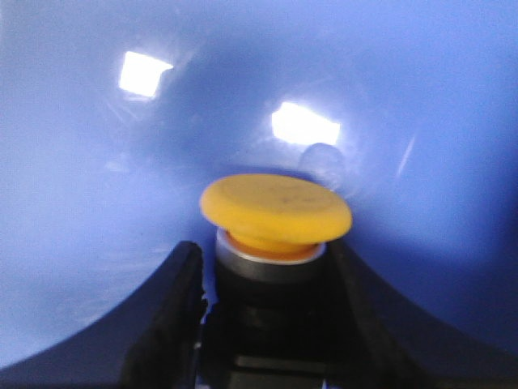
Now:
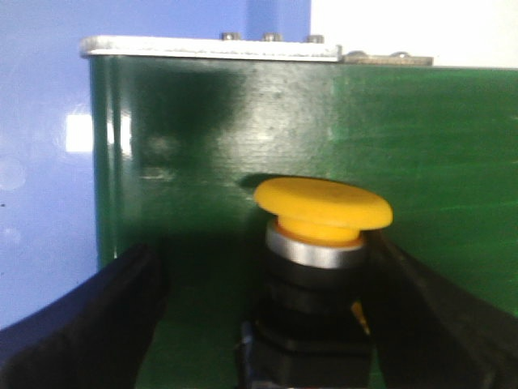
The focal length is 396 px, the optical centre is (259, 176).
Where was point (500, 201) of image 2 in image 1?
out of view
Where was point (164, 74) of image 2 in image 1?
out of view
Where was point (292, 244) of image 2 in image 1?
moved
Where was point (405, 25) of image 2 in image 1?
out of view
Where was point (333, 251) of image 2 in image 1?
moved
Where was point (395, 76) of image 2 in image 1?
out of view
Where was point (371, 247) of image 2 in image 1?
on the gripper
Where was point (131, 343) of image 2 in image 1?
on the gripper
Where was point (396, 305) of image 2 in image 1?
on the gripper
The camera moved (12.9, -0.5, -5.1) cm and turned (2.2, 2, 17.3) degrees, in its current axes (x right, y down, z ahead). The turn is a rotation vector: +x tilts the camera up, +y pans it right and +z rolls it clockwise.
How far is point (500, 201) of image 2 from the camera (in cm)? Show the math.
In image 1: out of view, so can't triangulate
Estimated depth ≈ 14.5 cm
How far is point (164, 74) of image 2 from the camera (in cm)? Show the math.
In image 1: out of view, so can't triangulate
Estimated depth ≈ 12.1 cm
